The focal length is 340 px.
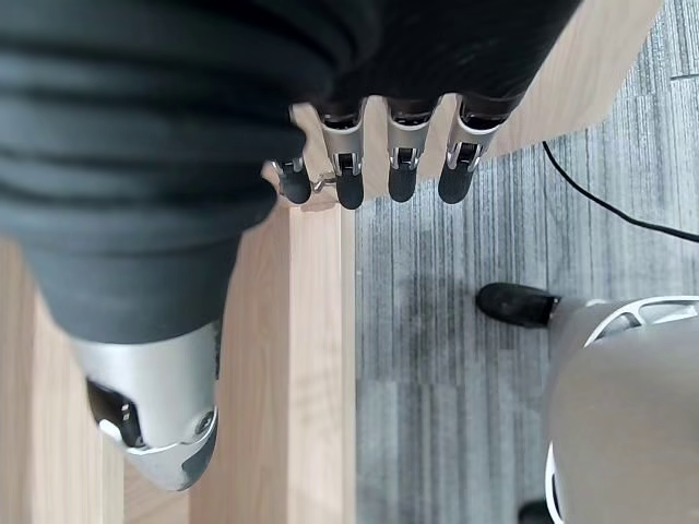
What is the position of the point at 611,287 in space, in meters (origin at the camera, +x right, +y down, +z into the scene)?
(0.433, 0.016, 0.536)

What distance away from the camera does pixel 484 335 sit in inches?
23.54

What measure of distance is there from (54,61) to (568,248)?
2.187ft

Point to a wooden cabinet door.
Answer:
(312, 361)

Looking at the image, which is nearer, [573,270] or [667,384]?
[667,384]

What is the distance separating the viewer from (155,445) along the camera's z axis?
7.2 cm

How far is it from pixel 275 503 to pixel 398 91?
74.5 centimetres

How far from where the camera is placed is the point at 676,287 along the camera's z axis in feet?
1.655

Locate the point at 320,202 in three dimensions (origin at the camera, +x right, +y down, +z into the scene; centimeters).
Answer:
(-2.0, -13.5, 62.2)

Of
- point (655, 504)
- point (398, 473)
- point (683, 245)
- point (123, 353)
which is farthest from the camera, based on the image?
point (398, 473)

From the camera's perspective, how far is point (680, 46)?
1.706 ft

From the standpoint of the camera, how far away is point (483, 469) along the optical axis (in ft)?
1.919

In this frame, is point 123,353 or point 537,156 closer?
point 123,353

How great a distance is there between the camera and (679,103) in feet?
1.700

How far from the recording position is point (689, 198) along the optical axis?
507 millimetres

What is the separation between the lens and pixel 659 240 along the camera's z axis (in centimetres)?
51.7

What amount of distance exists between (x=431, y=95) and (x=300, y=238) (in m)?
0.586

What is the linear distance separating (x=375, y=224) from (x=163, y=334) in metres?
0.648
